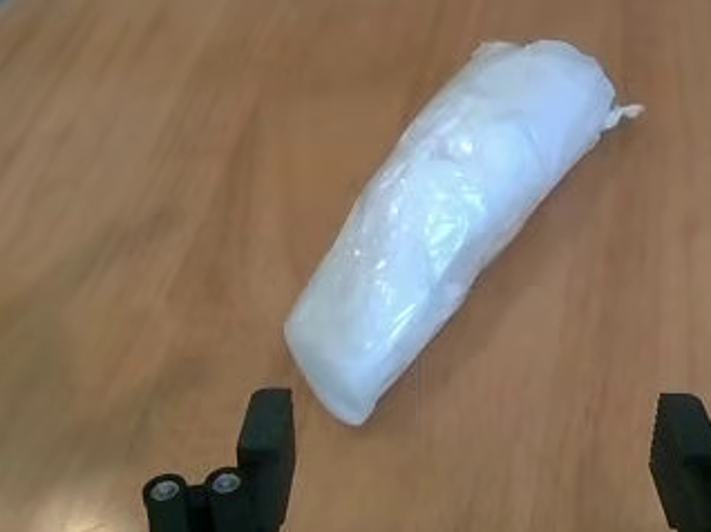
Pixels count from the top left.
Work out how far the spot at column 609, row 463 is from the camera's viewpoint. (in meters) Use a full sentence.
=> In camera coordinates, the spot at column 609, row 463 has a depth of 0.232 m.
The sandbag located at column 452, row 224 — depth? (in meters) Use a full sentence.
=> The sandbag located at column 452, row 224 has a depth from the camera of 0.257 m.
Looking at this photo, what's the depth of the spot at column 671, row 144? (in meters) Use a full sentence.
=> The depth at the spot at column 671, row 144 is 0.283 m.
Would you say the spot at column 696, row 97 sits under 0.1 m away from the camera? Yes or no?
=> no
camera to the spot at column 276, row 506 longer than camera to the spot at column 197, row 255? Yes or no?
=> no
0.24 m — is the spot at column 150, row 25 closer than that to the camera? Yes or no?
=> no
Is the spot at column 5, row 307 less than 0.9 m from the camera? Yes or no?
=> yes
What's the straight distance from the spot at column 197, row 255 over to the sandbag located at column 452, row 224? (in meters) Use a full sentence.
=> The spot at column 197, row 255 and the sandbag located at column 452, row 224 are 0.126 m apart.
